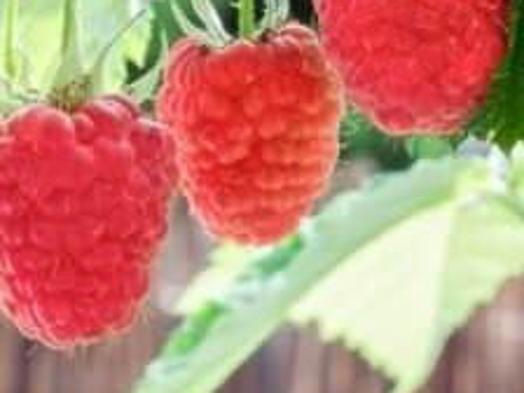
**What is the distance between the camera and the ripe raspberry located at column 61, row 214?**
Roughly 39.6 centimeters from the viewpoint.

